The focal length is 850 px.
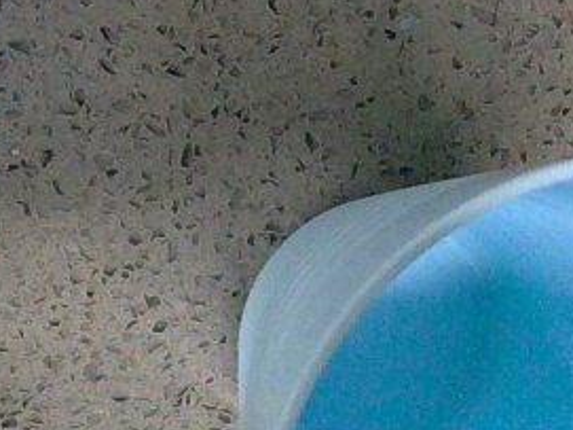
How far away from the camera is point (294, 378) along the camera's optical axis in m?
0.077

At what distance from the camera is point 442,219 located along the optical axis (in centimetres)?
7.8

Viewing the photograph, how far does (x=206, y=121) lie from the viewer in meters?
0.157

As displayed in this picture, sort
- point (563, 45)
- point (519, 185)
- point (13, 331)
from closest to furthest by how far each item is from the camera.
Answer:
point (519, 185), point (13, 331), point (563, 45)

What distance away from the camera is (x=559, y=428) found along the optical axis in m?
0.146

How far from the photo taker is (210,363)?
0.523ft

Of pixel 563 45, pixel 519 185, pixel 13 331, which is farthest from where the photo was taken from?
pixel 563 45

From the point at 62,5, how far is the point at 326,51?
0.048 m

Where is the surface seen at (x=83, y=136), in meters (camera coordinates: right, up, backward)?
(-0.037, 0.014, -0.152)

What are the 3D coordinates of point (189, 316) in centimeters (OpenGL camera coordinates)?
(-1.9, -1.9, -15.8)

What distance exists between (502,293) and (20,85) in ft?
0.317

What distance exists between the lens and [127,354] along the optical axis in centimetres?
15.6

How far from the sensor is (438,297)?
0.541 feet

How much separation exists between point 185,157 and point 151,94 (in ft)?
0.042

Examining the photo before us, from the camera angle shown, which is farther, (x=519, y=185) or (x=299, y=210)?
(x=299, y=210)

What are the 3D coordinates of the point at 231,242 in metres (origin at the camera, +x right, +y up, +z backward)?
(-0.011, -0.005, -0.159)

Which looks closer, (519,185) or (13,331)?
(519,185)

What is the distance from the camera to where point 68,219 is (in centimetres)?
15.2

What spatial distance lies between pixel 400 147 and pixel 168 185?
4.5cm

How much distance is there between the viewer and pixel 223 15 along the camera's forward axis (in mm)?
157

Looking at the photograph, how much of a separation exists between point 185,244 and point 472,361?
60 millimetres

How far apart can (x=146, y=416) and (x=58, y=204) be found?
0.043 metres
